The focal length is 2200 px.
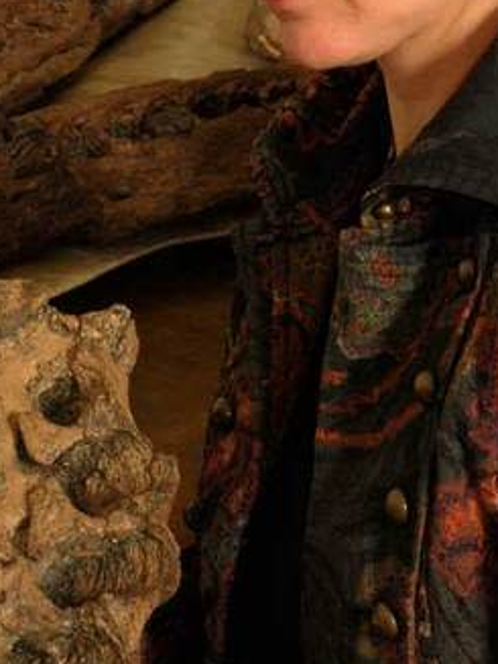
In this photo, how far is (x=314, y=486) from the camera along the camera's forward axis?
1.28 m

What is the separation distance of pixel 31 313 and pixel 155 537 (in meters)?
0.15

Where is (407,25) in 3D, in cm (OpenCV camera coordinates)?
(9, -17, 122)

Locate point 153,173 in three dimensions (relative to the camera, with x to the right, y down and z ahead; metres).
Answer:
(-0.09, -0.15, 2.06)

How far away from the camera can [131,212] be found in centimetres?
204

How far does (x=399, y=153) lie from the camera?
4.17ft

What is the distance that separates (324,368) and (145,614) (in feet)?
0.73

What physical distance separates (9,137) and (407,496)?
86cm

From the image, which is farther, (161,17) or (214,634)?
(161,17)

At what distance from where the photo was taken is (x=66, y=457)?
115cm

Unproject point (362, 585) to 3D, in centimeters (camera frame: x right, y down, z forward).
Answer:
(6, 14, 123)

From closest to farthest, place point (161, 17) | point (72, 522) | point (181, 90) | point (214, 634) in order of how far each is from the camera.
1. point (72, 522)
2. point (214, 634)
3. point (181, 90)
4. point (161, 17)

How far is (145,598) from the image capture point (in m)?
1.12

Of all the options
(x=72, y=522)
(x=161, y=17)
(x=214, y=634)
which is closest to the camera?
(x=72, y=522)

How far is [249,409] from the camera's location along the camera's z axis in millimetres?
1397

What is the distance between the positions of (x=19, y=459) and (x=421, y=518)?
0.71ft

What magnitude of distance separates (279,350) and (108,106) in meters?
0.73

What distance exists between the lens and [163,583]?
113 cm

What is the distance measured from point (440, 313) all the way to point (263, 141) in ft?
0.84

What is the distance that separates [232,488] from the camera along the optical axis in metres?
1.39

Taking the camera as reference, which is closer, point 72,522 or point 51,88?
point 72,522

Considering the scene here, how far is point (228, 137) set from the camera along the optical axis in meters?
2.10
